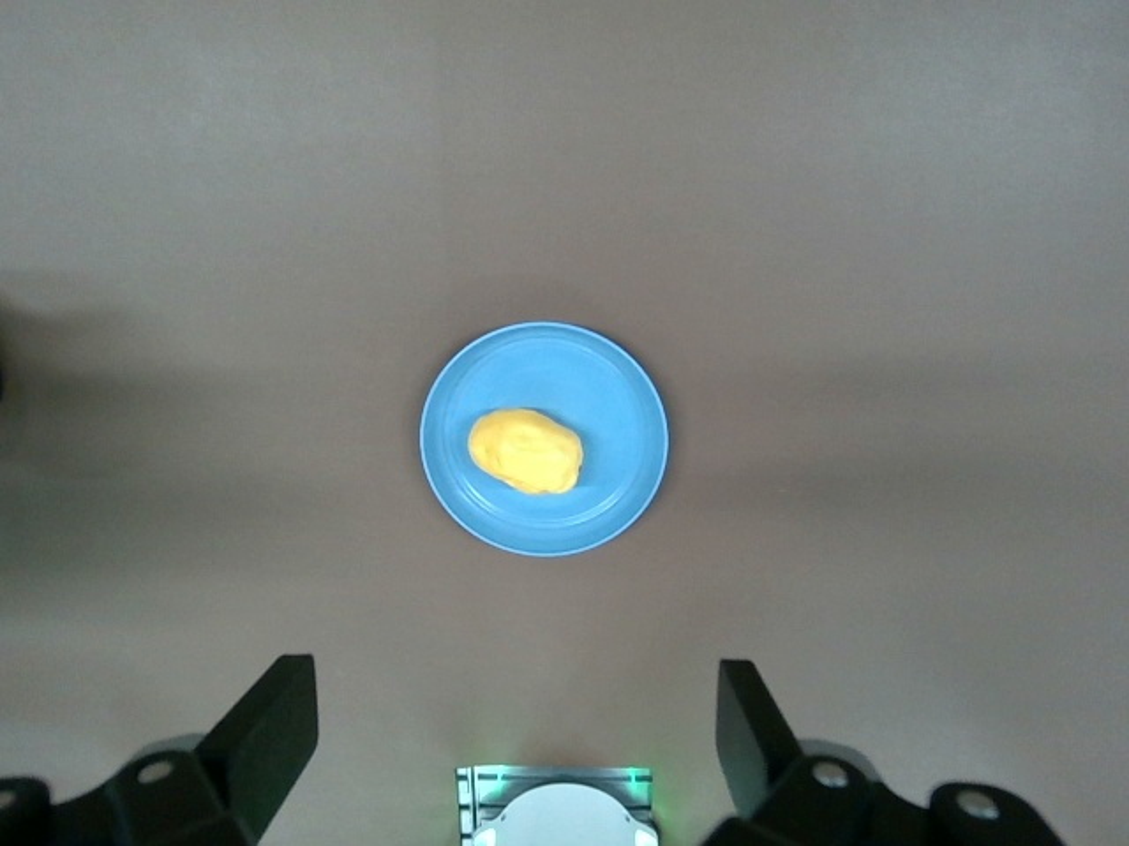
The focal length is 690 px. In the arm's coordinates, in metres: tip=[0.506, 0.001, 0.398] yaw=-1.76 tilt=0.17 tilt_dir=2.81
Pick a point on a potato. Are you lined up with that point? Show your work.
Potato: pixel (526, 450)
Where the gripper would land: (561, 360)
Offset right in the picture ≈ -0.027 m
Offset up in the picture ≈ -0.061 m
Picture right, in the arm's axes = (cos(yaw), sin(yaw)) = (cos(-1.76), sin(-1.76)) = (-0.188, -0.982)
Picture up, in the arm's axes = (-sin(yaw), cos(yaw)) = (0.982, -0.188)
Move = offset right * picture right + offset up * picture up = -0.027 * (-0.188, -0.982) + (-0.061) * (0.982, -0.188) = (-0.055, 0.038) m
Goal = tip + move = (0.506, 0.001) + (-0.055, 0.038) = (0.451, 0.039) m
Length of the move = sqrt((-0.055)^2 + 0.038^2) = 0.067 m
Lined up (within 0.02 m)? 0.067 >= 0.02, so no
